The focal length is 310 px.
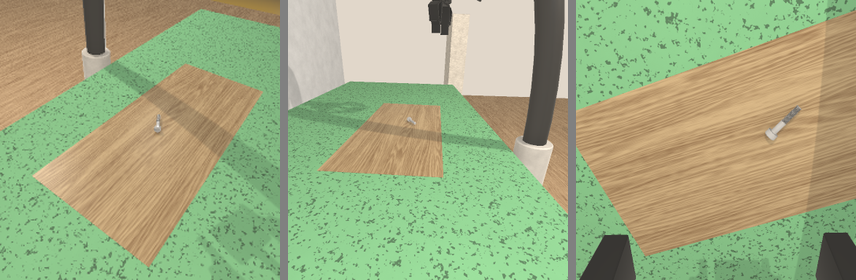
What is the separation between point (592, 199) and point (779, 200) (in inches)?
10.52

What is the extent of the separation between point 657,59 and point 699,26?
6.2 cm

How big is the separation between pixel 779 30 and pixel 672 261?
0.379 metres

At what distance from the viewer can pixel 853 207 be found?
0.453 meters

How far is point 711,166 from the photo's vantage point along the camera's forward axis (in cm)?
42.3

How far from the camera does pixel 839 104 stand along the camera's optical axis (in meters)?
0.382

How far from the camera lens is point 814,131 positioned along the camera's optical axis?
39.9 cm

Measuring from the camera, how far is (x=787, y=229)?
472 millimetres

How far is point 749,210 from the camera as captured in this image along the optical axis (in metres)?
0.455

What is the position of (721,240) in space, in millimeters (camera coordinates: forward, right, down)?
(482, 9, 156)

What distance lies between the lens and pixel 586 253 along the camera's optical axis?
19.46 inches

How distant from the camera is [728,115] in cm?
38.9

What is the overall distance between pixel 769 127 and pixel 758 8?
0.141 meters

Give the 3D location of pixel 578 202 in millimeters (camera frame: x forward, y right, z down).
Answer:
(450, -196, 89)

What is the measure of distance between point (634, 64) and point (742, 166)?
0.190m

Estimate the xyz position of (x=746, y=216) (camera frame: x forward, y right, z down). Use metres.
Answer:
(0.460, 0.045, 0.113)

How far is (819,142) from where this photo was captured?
0.406 metres
